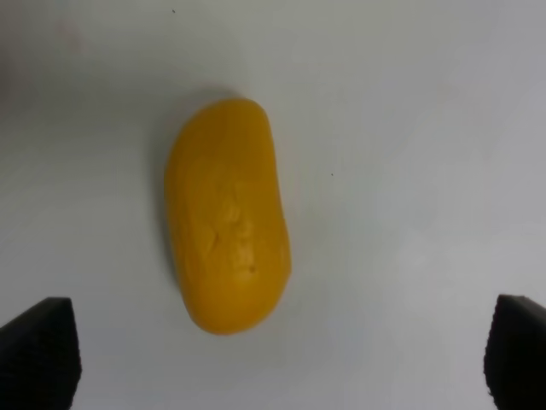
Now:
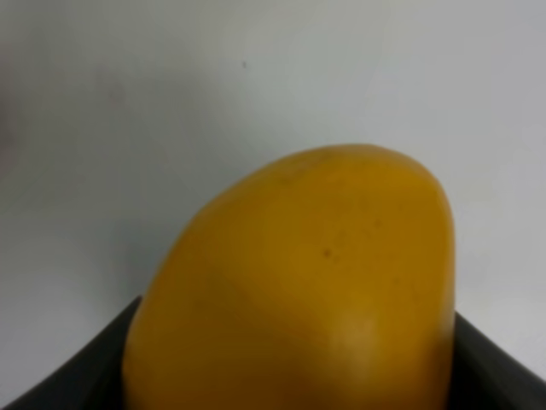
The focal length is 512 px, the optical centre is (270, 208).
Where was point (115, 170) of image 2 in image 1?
[80, 103]
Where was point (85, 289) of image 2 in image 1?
[66, 200]
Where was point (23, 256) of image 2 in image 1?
[13, 177]
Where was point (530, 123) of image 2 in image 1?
[403, 49]
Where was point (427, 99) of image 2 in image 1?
[324, 33]
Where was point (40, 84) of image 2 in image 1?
[12, 35]
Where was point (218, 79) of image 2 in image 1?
[158, 24]
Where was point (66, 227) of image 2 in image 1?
[45, 151]
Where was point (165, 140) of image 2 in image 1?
[118, 76]
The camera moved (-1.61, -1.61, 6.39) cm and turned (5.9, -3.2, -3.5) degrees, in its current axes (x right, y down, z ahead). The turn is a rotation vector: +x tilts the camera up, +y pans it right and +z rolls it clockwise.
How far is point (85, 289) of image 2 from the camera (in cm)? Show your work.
Same point in image 1: (66, 200)
Lens distortion: small
Corrected for the turn = (66, 200) rotated by (-5.9, 3.2, 3.5) degrees = (97, 241)
Shift in y = 241 − 289 = -48 px
Pixels from centre = 241 − 208 = 33 px
Depth = (focal length × move down − pixels from centre × move ahead) / shift = (512 × (-1.61) − 33 × 6.39) / (-48) = (-824.32 − 210.87) / (-48) = -1035.19 / (-48) = 21.6 cm
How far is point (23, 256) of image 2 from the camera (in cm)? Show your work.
Same point in image 1: (13, 177)
Lens distortion: small
Corrected for the turn = (13, 177) rotated by (-5.9, 3.2, 3.5) degrees = (49, 216)
Shift in y = 216 − 256 = -40 px
Pixels from centre = 216 − 208 = 8 px
Depth = (focal length × move down − pixels from centre × move ahead) / shift = (512 × (-1.61) − 8 × 6.39) / (-40) = (-824.32 − 51.12) / (-40) = -875.44 / (-40) = 21.9 cm
